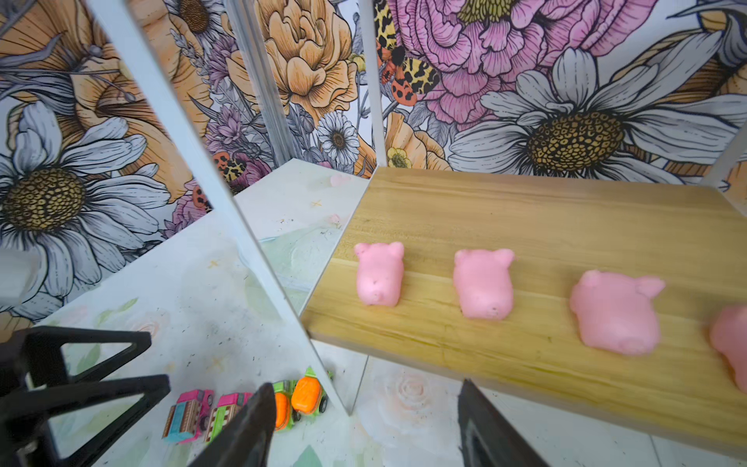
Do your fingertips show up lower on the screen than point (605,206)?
yes

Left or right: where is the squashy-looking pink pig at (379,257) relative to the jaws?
right

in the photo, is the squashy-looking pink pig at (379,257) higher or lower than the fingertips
higher

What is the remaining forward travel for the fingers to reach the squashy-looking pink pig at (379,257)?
around 8.4cm

